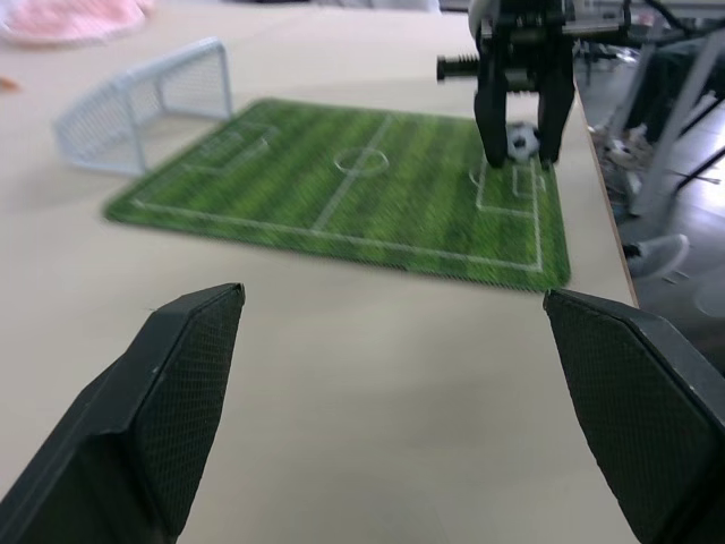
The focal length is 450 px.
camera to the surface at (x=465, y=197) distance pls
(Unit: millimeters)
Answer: It's 240mm away.
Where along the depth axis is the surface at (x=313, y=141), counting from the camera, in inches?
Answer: 12.0in.
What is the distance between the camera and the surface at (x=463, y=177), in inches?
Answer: I'd estimate 10.2in.
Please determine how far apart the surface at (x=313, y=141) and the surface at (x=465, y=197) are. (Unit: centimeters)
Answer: About 12.1cm.
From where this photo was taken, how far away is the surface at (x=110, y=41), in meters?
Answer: The depth is 0.591m.
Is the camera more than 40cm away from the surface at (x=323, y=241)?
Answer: nope
